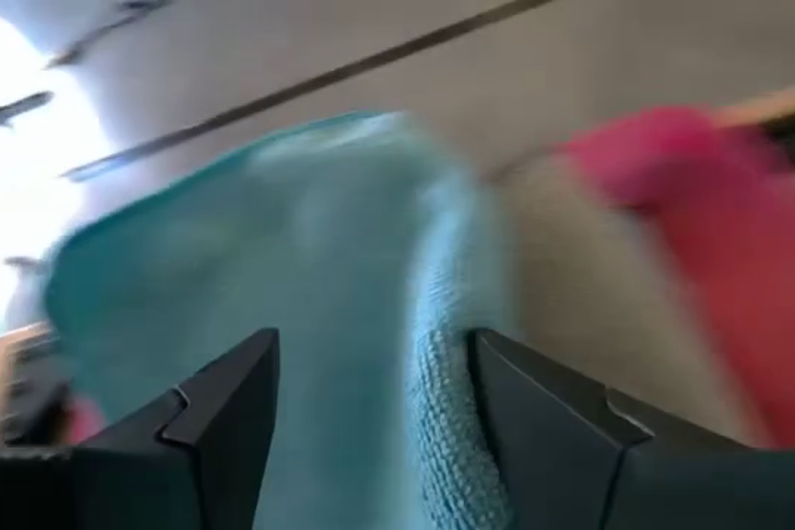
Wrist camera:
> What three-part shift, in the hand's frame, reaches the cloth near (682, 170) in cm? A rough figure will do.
12 centimetres right, 3 centimetres up and 9 centimetres forward
